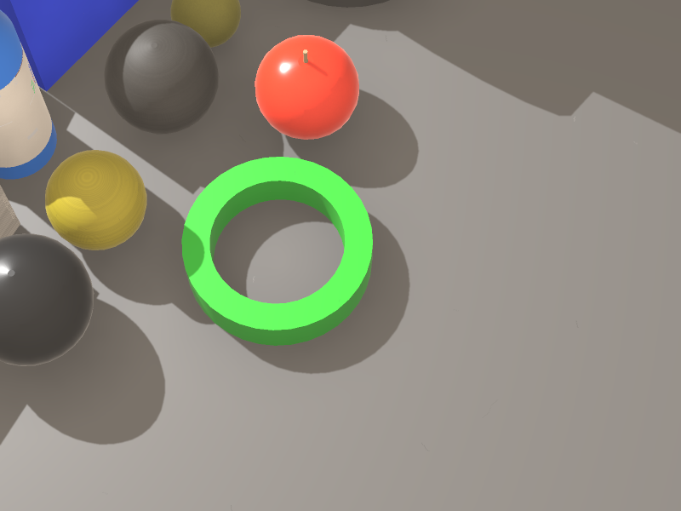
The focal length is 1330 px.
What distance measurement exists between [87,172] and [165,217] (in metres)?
0.07

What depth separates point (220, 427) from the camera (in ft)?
2.37

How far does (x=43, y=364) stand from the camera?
0.74 meters

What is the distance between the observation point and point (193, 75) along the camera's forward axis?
0.75m

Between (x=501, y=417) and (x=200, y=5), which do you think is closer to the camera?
(x=501, y=417)

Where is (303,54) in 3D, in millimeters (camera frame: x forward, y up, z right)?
(745, 113, -21)

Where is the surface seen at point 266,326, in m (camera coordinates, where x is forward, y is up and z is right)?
(0.722, -0.039, -0.040)

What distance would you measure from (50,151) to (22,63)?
0.281 ft

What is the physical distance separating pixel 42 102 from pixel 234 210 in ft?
0.41

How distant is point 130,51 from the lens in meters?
0.75

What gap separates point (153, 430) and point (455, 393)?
6.57 inches

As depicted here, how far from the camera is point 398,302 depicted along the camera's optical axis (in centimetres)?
75.3

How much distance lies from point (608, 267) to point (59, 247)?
30.9 centimetres

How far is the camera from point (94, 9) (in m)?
0.80

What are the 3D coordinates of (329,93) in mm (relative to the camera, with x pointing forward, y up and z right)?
(753, 92, -6)

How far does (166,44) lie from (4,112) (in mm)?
97

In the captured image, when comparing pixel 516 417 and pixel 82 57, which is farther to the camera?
pixel 82 57

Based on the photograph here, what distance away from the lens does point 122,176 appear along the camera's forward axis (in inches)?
28.76

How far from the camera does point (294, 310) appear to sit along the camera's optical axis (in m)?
0.73

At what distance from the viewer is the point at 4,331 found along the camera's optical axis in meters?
0.69
